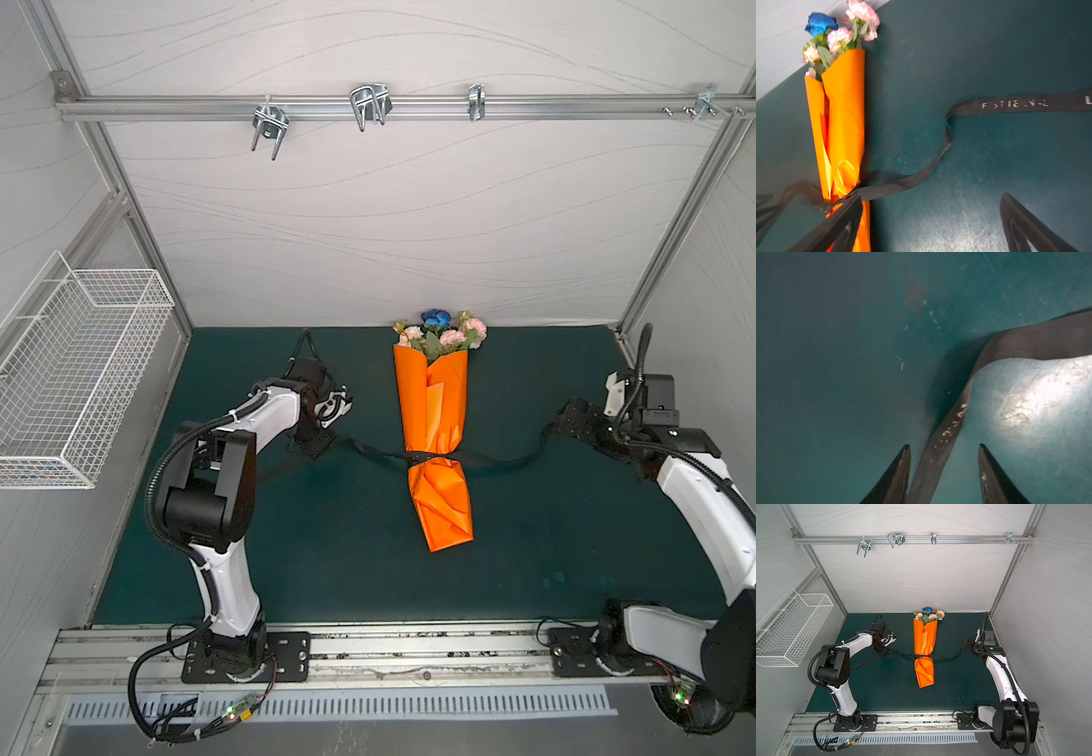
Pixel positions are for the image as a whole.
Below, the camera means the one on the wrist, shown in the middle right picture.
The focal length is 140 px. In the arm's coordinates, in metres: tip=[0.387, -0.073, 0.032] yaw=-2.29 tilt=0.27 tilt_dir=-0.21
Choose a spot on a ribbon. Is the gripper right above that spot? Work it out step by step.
Ribbon: at (1050, 341)
Spot straight below the gripper: (946, 436)
Error right in the image ≈ 0.069 m
Error up in the image ≈ 0.070 m
Image right, in the arm's axes = (cos(yaw), sin(yaw)) = (cos(-2.29), sin(-2.29)) = (-0.659, -0.752)
Image up, in the arm's axes = (-sin(yaw), cos(yaw)) = (0.752, -0.659)
Move = error right · image right + error up · image up = 0.069 · (-0.659, -0.752) + 0.070 · (0.752, -0.659) = (0.007, -0.098) m
New position = tip + move = (0.387, -0.073) + (0.007, -0.098) = (0.394, -0.171) m
Distance to move = √(0.007² + (-0.098)²) = 0.098 m
Lined up (within 0.02 m)? 0.098 ≥ 0.02, so no
